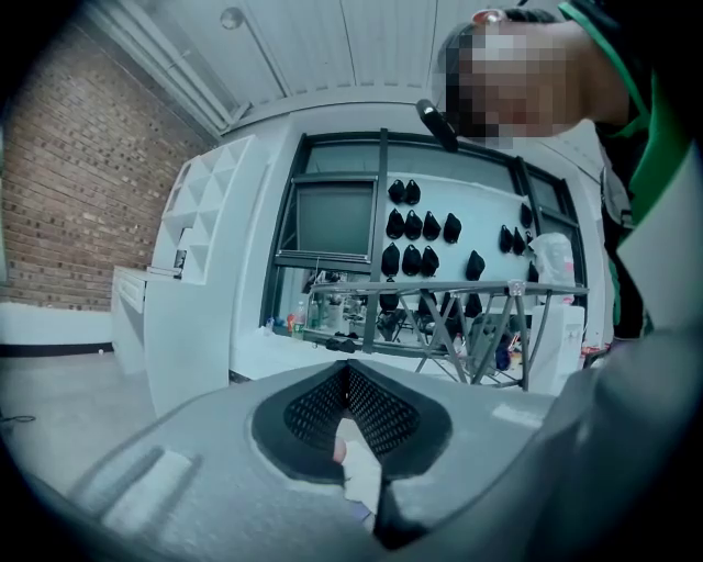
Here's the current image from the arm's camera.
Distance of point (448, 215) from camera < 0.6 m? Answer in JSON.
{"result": false}
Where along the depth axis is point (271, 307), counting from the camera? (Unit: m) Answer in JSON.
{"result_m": 1.48}
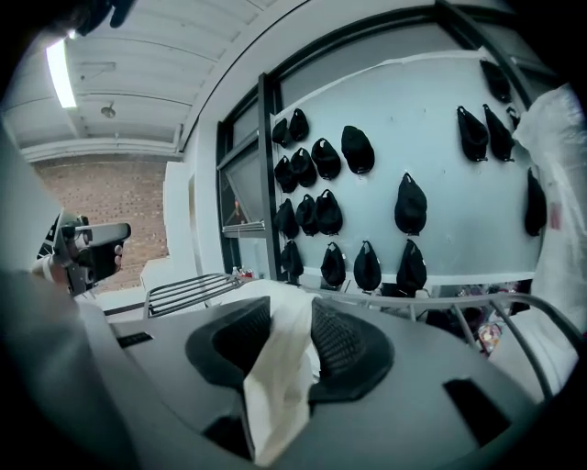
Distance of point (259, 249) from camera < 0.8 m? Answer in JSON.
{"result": false}
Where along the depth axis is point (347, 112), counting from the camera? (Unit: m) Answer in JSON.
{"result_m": 0.64}
